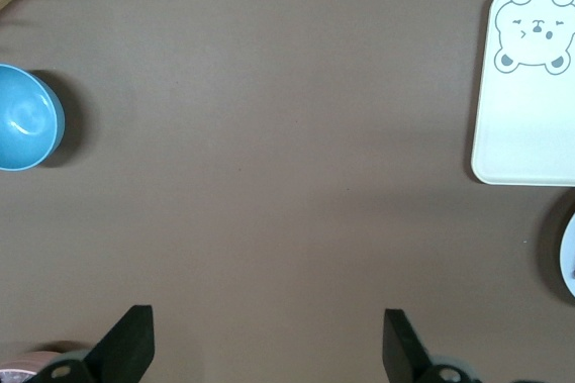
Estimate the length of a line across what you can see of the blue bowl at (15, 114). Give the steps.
Actual size ≈ 13.1 cm
Opposite edges: (16, 68), (16, 170)
Size in the image = 170 − 68 = 102 px
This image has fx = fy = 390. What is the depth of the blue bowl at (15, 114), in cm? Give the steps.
Distance = focal length × actual size / size in the image = 390 × 13.1 / 102 = 50.1 cm
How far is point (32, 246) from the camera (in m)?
0.573
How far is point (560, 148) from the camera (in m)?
0.551
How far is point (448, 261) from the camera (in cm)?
58.3
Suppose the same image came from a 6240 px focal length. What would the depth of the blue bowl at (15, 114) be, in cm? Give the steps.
Distance = focal length × actual size / size in the image = 6240 × 13.1 / 102 = 801.4 cm
